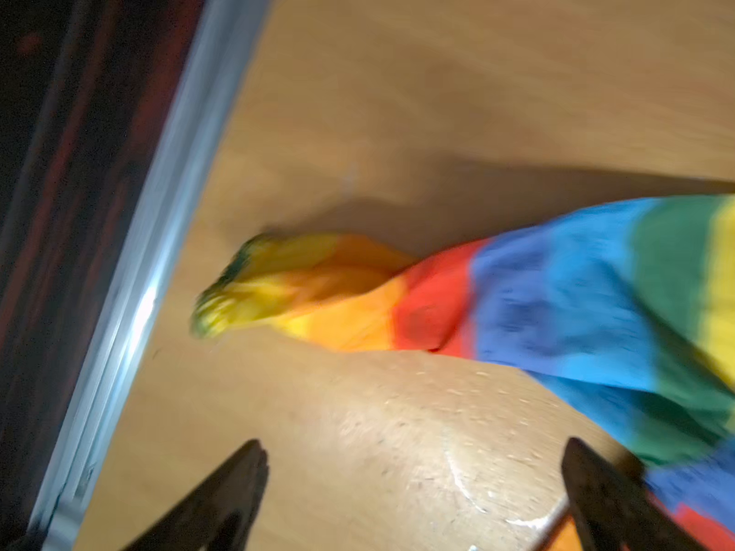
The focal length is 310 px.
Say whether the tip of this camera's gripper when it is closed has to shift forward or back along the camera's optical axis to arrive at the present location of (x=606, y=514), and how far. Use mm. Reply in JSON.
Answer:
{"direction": "back", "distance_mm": 27}

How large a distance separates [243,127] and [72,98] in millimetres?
101

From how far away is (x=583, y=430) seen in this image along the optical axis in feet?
0.646

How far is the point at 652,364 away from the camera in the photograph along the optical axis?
16.9cm

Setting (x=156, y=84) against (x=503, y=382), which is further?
(x=156, y=84)

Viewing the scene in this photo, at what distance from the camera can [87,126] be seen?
235mm

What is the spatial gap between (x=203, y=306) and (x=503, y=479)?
224mm

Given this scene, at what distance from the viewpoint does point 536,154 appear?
0.197 metres

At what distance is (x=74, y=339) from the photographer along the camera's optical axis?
0.288 meters

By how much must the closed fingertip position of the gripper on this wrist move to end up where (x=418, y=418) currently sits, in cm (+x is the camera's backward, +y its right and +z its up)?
(-12.5, 2.7, -4.6)

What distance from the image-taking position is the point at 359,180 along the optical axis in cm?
22.1

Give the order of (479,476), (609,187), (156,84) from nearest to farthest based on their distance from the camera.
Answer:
(609,187)
(479,476)
(156,84)

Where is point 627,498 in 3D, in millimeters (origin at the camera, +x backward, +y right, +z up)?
(-64, 59, -47)

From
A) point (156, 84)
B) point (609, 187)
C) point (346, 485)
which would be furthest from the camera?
point (156, 84)

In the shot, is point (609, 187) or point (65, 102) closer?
point (609, 187)

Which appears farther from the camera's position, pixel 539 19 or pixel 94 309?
pixel 94 309

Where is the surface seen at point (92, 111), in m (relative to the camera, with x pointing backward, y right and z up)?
(-0.234, -0.187, 0.106)

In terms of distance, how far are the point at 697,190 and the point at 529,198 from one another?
0.108 meters

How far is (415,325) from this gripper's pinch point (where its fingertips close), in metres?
0.113

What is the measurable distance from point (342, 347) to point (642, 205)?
0.207 meters

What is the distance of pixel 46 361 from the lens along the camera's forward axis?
10.99 inches

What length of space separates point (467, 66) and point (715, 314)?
218 millimetres

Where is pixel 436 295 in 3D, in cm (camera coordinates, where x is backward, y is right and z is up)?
(-19.9, 4.6, -1.2)

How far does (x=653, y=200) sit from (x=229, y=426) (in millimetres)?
330

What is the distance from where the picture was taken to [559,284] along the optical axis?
0.186 m

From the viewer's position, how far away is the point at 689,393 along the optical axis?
0.166 meters

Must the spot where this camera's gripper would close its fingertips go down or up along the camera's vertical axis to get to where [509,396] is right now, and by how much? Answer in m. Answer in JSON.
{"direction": "down", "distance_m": 0.028}
